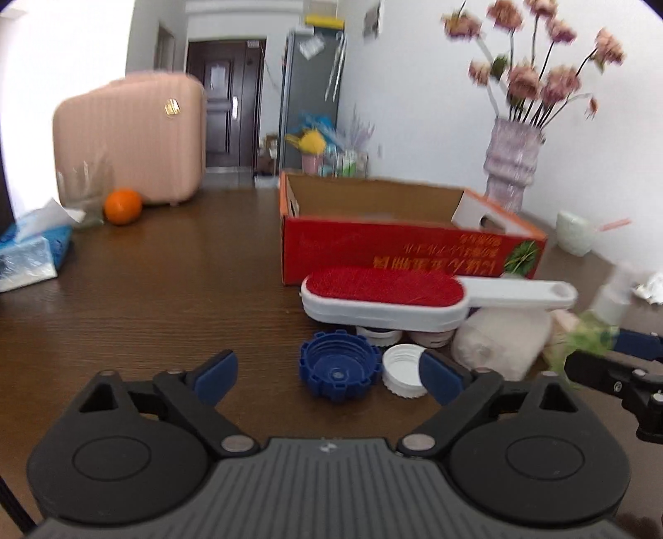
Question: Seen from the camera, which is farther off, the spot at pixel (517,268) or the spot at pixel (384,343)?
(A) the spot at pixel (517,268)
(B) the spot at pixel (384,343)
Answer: A

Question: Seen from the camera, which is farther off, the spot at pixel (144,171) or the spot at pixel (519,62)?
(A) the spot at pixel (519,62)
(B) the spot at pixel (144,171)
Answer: A

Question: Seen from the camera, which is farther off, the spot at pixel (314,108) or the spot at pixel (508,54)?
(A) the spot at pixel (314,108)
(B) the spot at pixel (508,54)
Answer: A

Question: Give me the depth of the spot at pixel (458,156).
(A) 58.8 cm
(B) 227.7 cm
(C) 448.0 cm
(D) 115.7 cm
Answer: D

